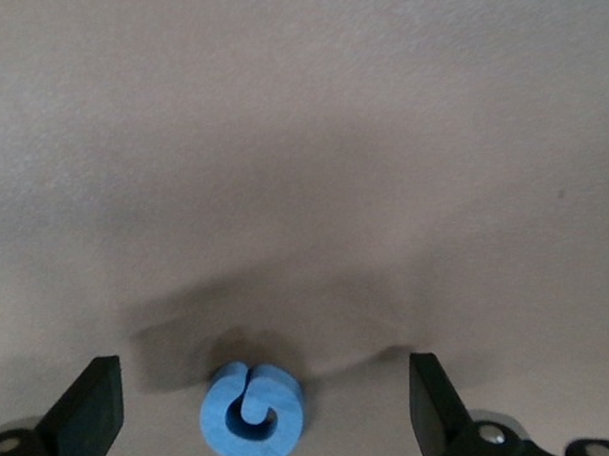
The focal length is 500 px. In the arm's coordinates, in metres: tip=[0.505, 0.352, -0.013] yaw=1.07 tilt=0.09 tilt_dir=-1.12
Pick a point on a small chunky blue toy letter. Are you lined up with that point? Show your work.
Small chunky blue toy letter: pixel (253, 407)
Where the gripper would land: (265, 364)
Error right in the picture ~ -0.002 m
Error up in the picture ~ -0.005 m
Picture right, in the arm's axes = (cos(yaw), sin(yaw)) = (cos(1.07), sin(1.07)) = (0.480, 0.877)
Picture up, in the arm's axes = (-sin(yaw), cos(yaw)) = (-0.877, 0.480)
Move = error right * picture right + error up * picture up = -0.002 * (0.480, 0.877) + (-0.005) * (-0.877, 0.480) = (0.003, -0.004) m
Target = tip + move = (0.505, 0.352) + (0.003, -0.004) = (0.508, 0.348) m
Length of the move = sqrt(0.003**2 + (-0.004)**2) = 0.005 m
Lined up (within 0.02 m)? 0.005 < 0.02, so yes
